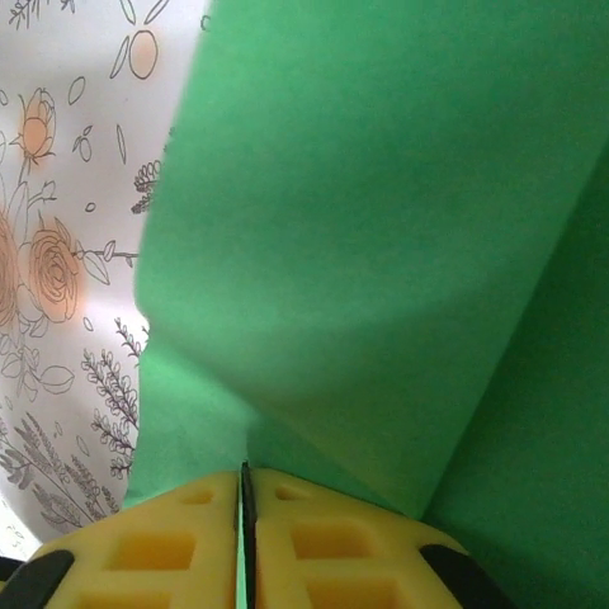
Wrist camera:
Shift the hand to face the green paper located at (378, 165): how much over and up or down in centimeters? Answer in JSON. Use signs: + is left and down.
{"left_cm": -2, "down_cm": -6}

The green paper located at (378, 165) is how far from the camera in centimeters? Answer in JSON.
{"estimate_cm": 6}

